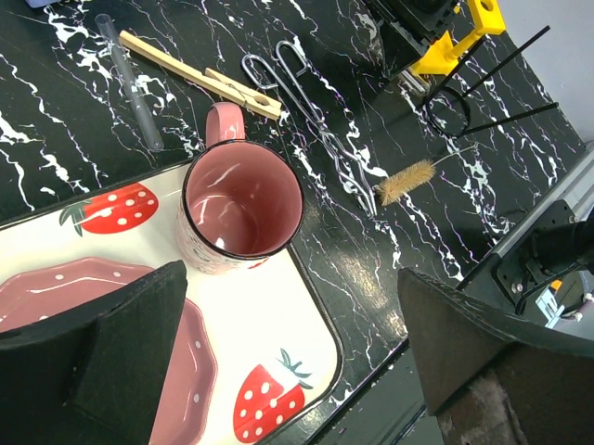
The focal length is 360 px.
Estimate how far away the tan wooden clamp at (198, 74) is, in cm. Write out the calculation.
Physical size ≈ 17.6 cm
Opposite edges: (119, 36), (279, 113)
Size in the image = sqrt((279 - 119)^2 + (113 - 36)^2) = 178 px
Distance = focal length * physical size / size in the image = 360 * 17.6 / 178 = 35.6 cm
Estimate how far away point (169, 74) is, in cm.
37.9
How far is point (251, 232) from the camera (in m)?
0.36
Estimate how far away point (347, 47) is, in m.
0.47
